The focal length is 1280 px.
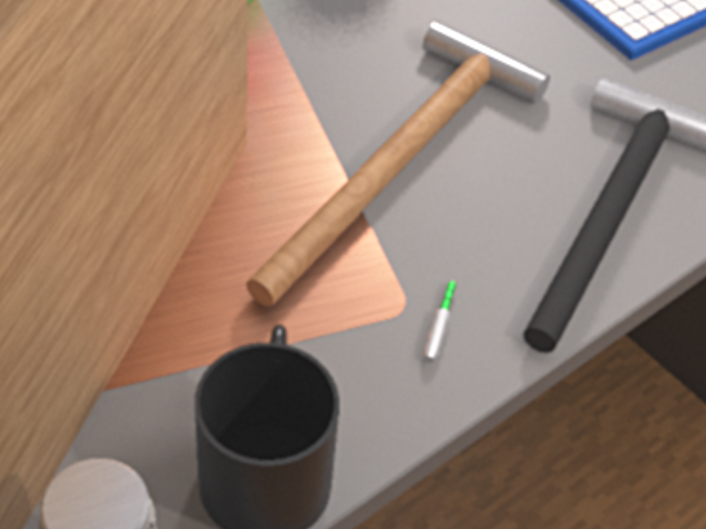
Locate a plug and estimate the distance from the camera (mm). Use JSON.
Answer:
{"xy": [439, 327], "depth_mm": 909}

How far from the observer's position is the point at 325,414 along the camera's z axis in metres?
0.805

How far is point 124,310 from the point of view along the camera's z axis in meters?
0.861

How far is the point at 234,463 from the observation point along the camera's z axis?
0.740 m

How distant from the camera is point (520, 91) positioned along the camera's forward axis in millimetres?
1068

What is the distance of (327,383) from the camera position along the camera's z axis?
780 millimetres

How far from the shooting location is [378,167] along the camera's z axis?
985mm

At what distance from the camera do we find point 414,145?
1.010 m

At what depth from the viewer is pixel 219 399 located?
80.7 centimetres

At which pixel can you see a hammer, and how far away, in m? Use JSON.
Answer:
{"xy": [615, 198], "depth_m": 0.981}
